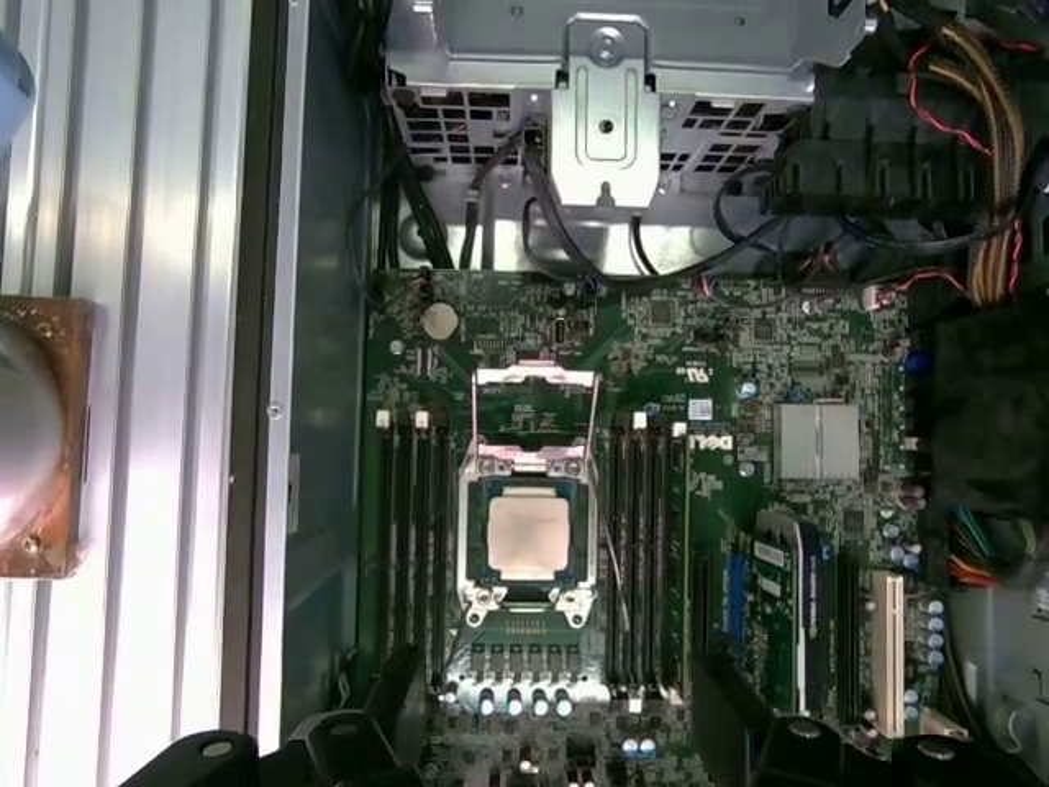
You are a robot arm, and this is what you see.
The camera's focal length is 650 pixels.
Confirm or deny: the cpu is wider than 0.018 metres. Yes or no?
Yes

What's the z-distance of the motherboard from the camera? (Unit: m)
0.364

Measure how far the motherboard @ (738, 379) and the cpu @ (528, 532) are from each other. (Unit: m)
0.144

